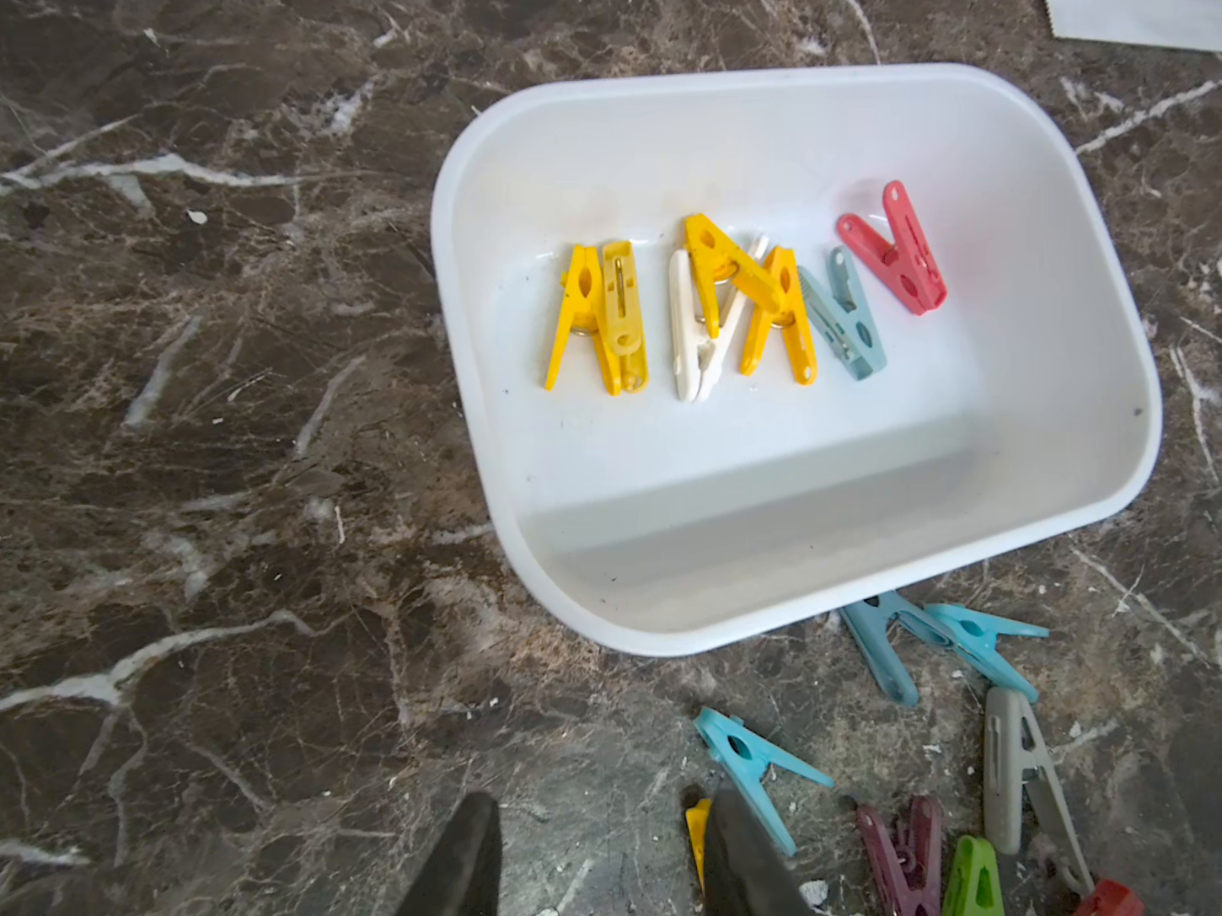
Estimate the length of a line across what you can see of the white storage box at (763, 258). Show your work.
True size ~ 16.1 cm
Edge pixels: (704, 75), (872, 594)
Apparent size = sqrt((872 - 704)**2 + (594 - 75)**2) = 546 px
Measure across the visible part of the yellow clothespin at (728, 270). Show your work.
True size ~ 2.5 cm
Edge pixels: (695, 279), (758, 263)
Apparent size = sqrt((758 - 695)**2 + (279 - 263)**2) = 65 px
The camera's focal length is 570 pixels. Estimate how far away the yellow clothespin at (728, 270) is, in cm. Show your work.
Depth = focal length * true size / apparent size = 570 * 2.5 / 65 = 21.9 cm
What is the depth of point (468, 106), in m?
0.236
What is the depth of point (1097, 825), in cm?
24.4
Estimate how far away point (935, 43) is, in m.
0.302
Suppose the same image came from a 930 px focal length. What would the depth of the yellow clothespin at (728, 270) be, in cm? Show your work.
Depth = focal length * true size / apparent size = 930 * 2.5 / 65 = 35.8 cm
